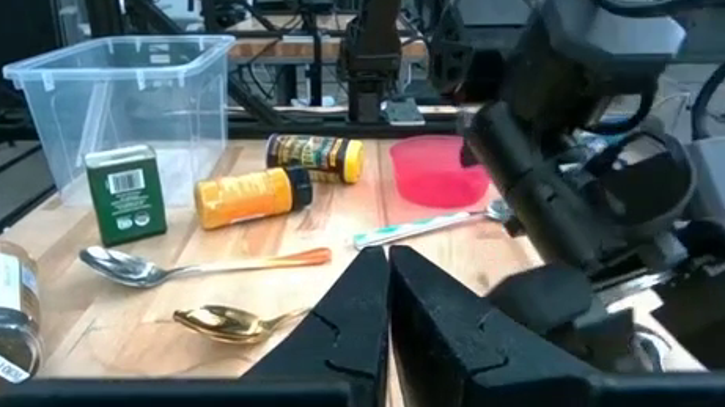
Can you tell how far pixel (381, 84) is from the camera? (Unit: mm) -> Estimated at 727 mm.
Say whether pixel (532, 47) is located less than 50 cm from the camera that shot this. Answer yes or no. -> yes
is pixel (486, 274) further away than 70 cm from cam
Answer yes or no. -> no
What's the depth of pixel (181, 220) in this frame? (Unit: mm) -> Its depth is about 510 mm.
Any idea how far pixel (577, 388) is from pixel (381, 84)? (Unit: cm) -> About 71.5 cm apart.
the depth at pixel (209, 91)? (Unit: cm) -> About 57.0 cm.
